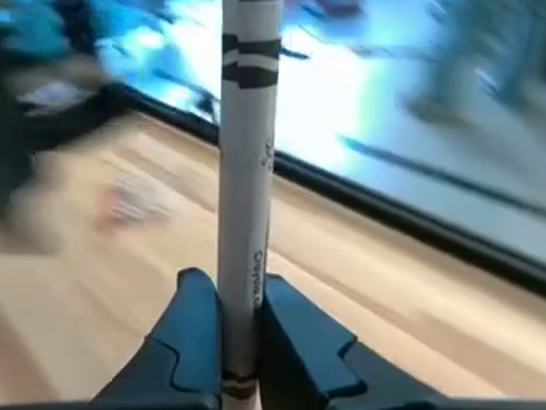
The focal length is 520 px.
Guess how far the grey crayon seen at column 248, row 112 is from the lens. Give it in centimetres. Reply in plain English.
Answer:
In this image, the depth of the grey crayon seen at column 248, row 112 is roughly 8.1 cm.
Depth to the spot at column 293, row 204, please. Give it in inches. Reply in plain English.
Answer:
The depth of the spot at column 293, row 204 is 21.5 in.
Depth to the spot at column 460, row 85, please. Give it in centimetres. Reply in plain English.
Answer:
From where the picture was taken, the spot at column 460, row 85 is about 284.9 cm away.
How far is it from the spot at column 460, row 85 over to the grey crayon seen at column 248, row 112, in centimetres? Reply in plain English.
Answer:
The distance separating the spot at column 460, row 85 and the grey crayon seen at column 248, row 112 is roughly 299.3 cm.
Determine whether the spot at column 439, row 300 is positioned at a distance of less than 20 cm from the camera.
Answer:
No
